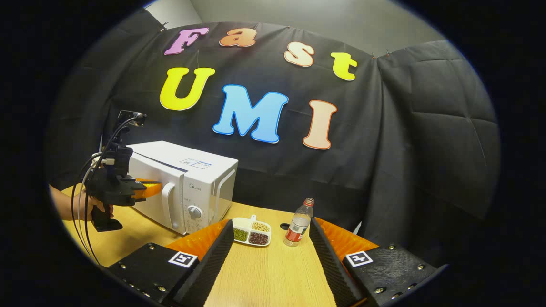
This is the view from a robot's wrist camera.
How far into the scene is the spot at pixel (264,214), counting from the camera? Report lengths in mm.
Approximately 613 mm.
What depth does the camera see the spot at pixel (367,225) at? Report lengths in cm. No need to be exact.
Approximately 60 cm.
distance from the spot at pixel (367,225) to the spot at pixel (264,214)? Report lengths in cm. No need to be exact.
Approximately 55 cm.
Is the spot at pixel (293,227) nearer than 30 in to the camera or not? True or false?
True.
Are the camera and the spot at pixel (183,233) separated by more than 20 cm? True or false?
True.
